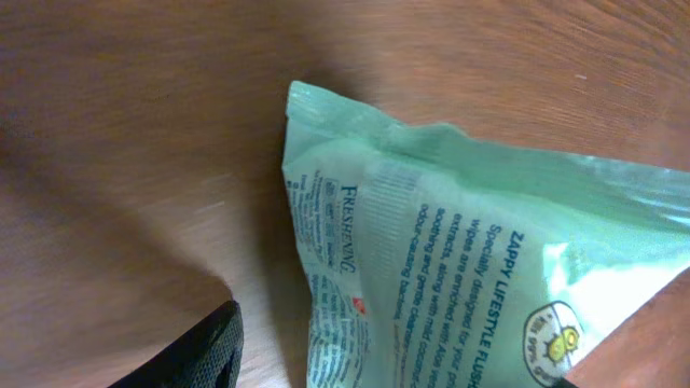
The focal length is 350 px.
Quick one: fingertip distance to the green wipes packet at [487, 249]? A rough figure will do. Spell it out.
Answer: Fifty-two millimetres.
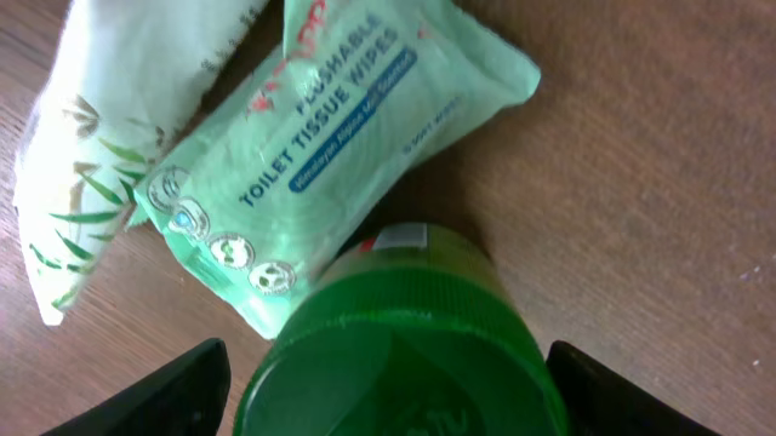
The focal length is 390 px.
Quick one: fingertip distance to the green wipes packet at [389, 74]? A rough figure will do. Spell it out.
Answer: Seventy-two millimetres.
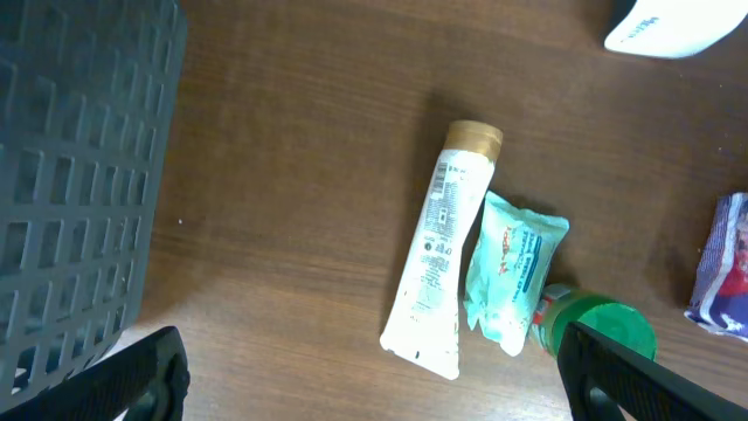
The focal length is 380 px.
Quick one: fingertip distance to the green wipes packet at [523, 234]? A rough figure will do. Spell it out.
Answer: Two hundred fifty-eight millimetres.
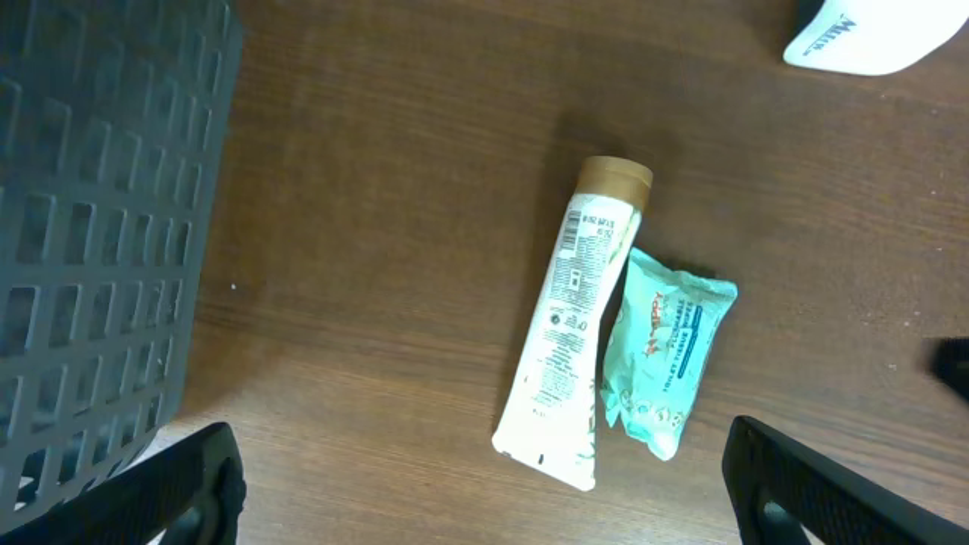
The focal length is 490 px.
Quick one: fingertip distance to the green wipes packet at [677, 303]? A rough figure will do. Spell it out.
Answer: Two hundred fifty-eight millimetres.
